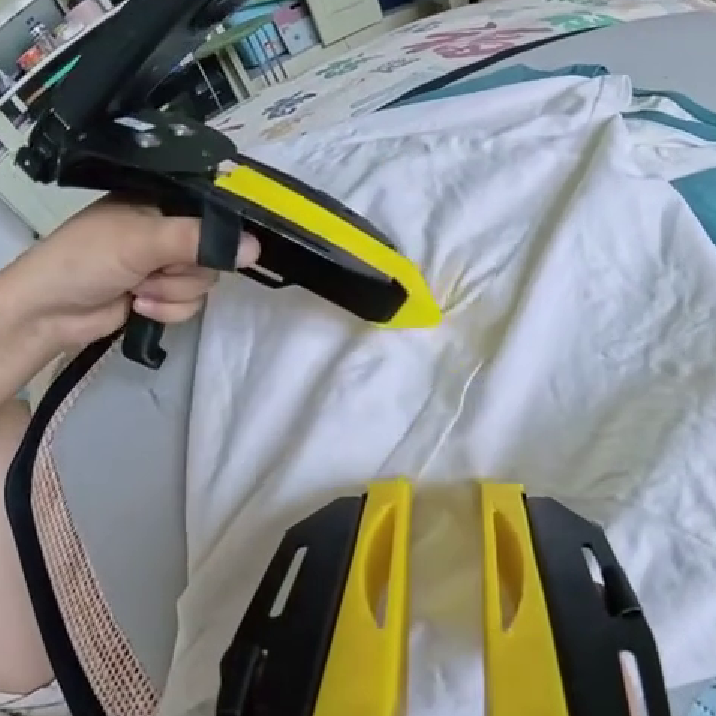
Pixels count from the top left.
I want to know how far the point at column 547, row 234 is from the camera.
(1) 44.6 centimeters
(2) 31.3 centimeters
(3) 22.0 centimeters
3
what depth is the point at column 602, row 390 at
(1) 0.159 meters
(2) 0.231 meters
1
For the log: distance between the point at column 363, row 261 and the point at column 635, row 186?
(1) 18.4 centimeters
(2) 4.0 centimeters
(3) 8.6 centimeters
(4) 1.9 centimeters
1
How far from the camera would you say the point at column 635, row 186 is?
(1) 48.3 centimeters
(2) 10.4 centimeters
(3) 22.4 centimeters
3
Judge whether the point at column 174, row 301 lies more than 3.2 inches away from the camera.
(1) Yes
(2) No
1
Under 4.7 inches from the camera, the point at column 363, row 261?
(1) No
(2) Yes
1
